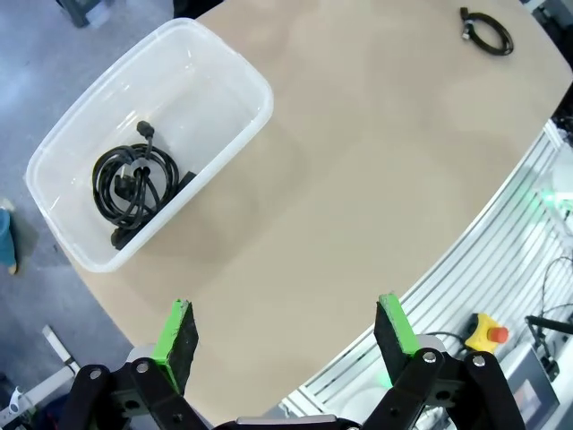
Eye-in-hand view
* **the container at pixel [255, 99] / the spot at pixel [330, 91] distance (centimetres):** 15.1
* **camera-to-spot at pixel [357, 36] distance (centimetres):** 51.7
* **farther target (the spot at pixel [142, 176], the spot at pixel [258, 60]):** spot at pixel [258, 60]
